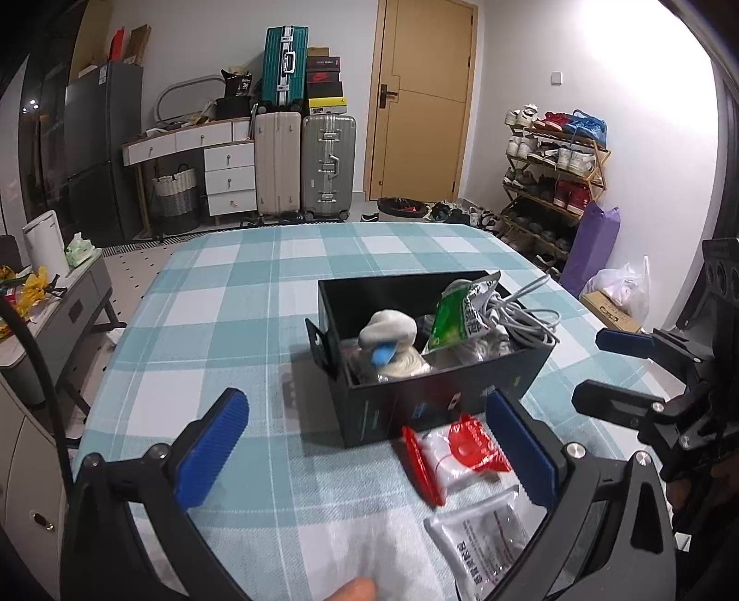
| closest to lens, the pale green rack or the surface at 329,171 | not in view |
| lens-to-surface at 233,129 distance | 1.4 m |
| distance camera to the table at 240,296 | 0.3 m |
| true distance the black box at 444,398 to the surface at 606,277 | 1.5 m |
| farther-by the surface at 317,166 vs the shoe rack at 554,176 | 0.3 m |
